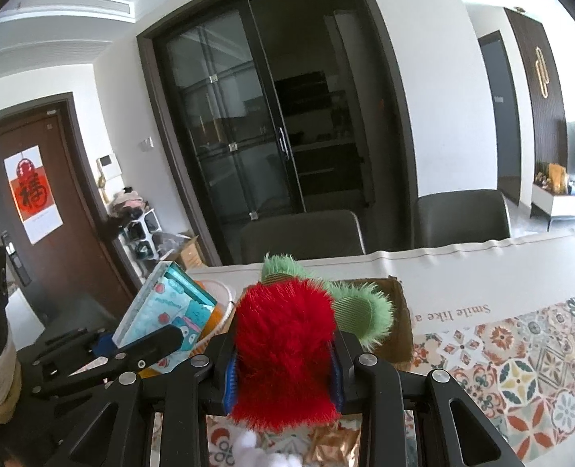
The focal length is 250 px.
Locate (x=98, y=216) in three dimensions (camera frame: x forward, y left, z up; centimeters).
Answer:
(151.0, 146.7, 16.2)

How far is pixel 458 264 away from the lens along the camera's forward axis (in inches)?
20.00

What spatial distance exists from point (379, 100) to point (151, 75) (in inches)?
60.95

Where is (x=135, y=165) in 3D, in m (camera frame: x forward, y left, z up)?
(1.636, 1.191, 0.559)

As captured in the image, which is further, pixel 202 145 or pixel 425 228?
pixel 202 145

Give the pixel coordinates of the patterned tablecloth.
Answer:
(527,358)

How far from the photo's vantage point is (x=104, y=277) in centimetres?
162.0

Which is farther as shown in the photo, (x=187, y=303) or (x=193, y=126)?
(x=193, y=126)

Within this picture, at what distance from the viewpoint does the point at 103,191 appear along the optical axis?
5.052 feet

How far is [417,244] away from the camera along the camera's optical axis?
0.66m

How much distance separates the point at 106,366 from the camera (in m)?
0.09

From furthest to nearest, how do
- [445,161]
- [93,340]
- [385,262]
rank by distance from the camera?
[445,161] > [385,262] > [93,340]

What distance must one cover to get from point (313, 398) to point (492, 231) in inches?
32.40

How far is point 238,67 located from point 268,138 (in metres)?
0.52

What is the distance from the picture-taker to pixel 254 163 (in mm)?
1574

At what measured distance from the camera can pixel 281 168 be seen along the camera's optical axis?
5.089 feet

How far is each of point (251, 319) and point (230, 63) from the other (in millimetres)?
1671

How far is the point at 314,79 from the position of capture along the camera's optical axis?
1.38 metres
